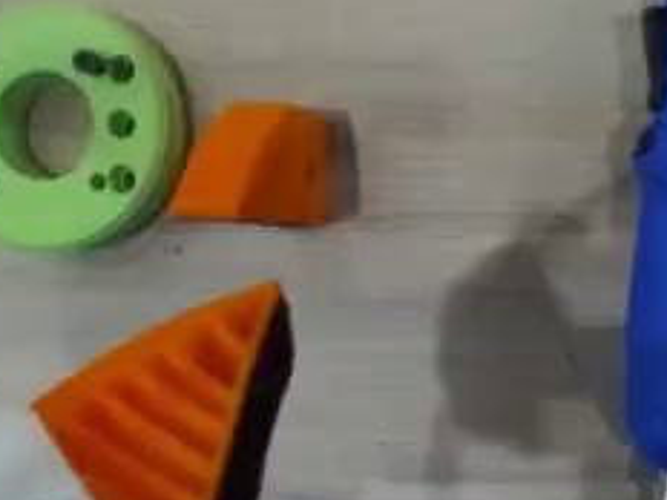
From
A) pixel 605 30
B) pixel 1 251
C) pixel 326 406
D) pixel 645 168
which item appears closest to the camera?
pixel 645 168

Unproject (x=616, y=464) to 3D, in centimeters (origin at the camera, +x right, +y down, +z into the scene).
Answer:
(9.9, 7.6, 35.9)

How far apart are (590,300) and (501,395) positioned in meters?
0.05

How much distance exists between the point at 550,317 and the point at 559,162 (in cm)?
5.5

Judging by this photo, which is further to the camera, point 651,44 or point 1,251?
point 1,251

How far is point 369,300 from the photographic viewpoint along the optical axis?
0.38 m

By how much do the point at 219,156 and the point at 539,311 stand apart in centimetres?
12.5

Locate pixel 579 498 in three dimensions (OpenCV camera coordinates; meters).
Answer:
(0.087, 0.088, 0.363)

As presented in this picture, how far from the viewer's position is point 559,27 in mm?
364

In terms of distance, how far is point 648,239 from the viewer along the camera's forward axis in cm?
32.2

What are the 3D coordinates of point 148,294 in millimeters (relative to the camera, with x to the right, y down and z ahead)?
(-66, 16, 405)

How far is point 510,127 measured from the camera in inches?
14.52

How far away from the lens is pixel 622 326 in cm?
35.9

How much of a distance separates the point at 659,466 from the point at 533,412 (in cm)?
5.6

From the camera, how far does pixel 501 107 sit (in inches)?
14.56

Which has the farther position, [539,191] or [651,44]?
[539,191]

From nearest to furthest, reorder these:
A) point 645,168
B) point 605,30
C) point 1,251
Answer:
point 645,168 → point 605,30 → point 1,251

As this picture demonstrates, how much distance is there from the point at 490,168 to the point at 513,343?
63 millimetres

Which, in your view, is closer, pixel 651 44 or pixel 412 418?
pixel 651 44

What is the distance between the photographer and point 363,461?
1.260 ft

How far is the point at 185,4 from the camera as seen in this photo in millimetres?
401

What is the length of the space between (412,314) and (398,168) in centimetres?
5.3

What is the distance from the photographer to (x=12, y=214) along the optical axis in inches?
15.59
